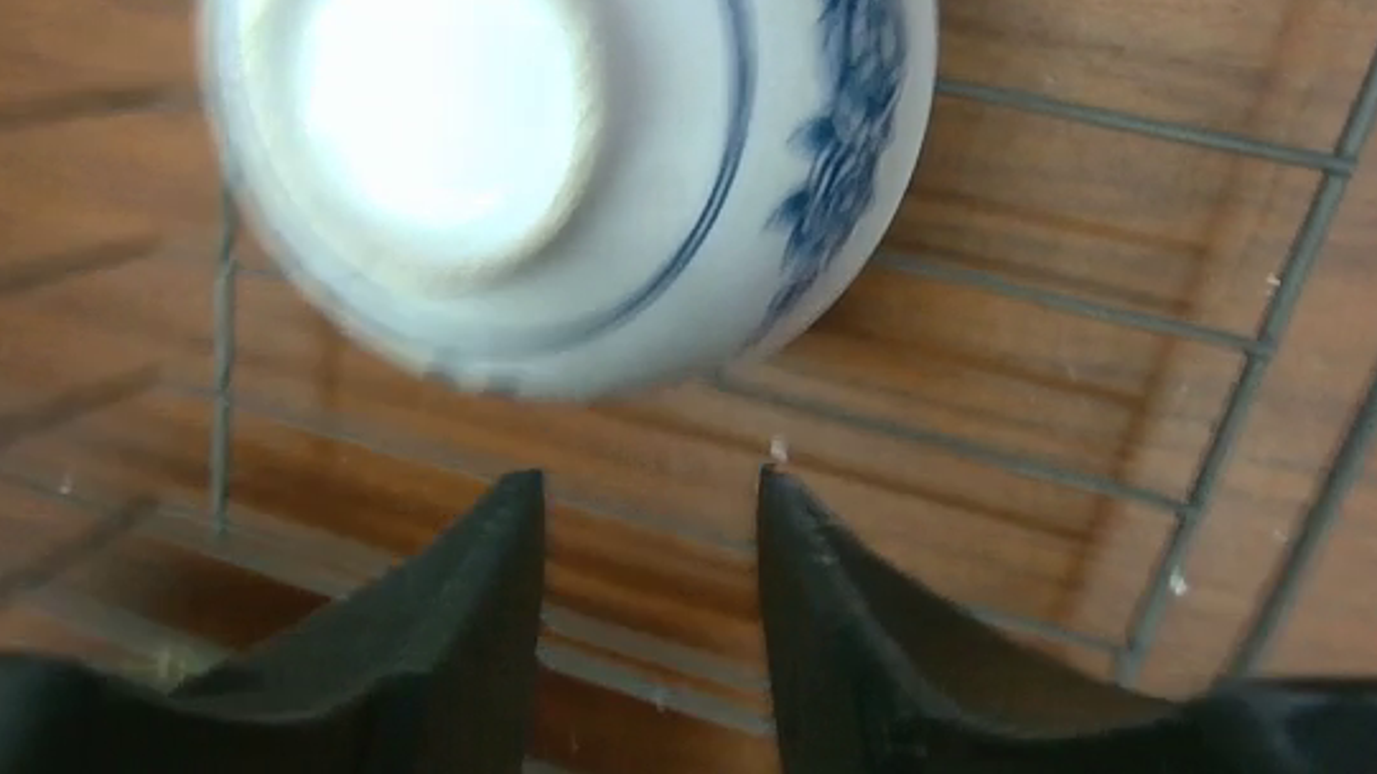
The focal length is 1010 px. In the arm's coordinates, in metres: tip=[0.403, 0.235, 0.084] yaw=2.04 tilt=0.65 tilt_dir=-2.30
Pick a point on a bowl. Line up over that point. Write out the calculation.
Bowl: pixel (571, 14)
Spot straight below the gripper: (735, 367)
Offset right in the image ≈ -0.004 m
Offset up in the image ≈ 0.066 m
Image right, in the arm's axes = (cos(yaw), sin(yaw)) = (cos(2.04), sin(2.04)) = (-0.452, 0.892)
Image up, in the arm's axes = (-sin(yaw), cos(yaw)) = (-0.892, -0.452)
Move = offset right × image right + offset up × image up = -0.004 × (-0.452, 0.892) + 0.066 × (-0.892, -0.452) = (-0.057, -0.033) m
Goal = tip + move = (0.403, 0.235) + (-0.057, -0.033) = (0.346, 0.202) m
Length of the move = √((-0.057)² + (-0.033)²) = 0.066 m
Lined up already (within 0.02 m)? 0.066 ≥ 0.02, so no
